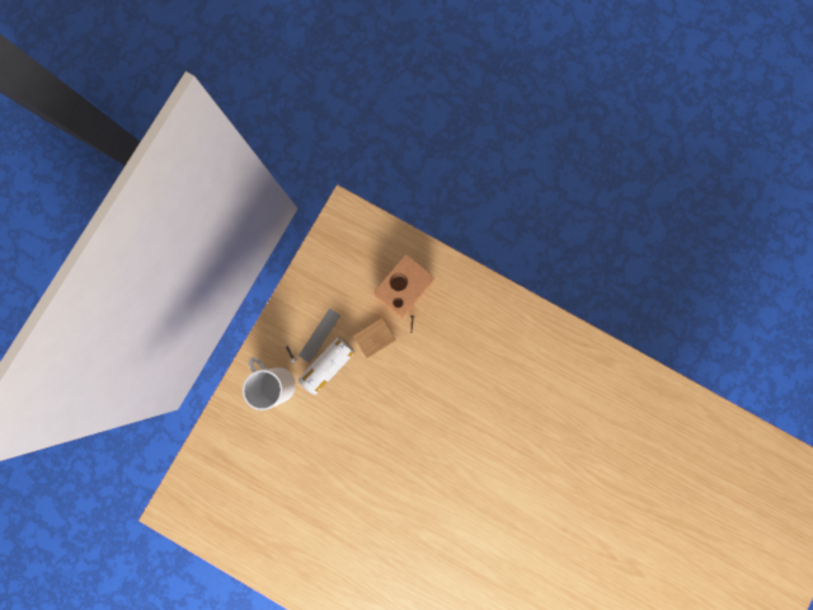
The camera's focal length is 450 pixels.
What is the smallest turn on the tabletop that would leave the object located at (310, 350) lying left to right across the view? 57°
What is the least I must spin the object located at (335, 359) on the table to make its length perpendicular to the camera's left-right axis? 39°
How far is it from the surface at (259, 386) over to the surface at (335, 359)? 8 inches
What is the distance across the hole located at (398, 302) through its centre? 1 inch
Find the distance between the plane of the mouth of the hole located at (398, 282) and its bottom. 2 inches
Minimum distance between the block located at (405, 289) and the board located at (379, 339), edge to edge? 1 inch
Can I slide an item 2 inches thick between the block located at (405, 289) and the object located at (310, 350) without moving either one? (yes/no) yes
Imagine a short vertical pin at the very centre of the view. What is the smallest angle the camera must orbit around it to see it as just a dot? 5°
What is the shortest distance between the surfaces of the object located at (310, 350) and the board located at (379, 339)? 2 inches
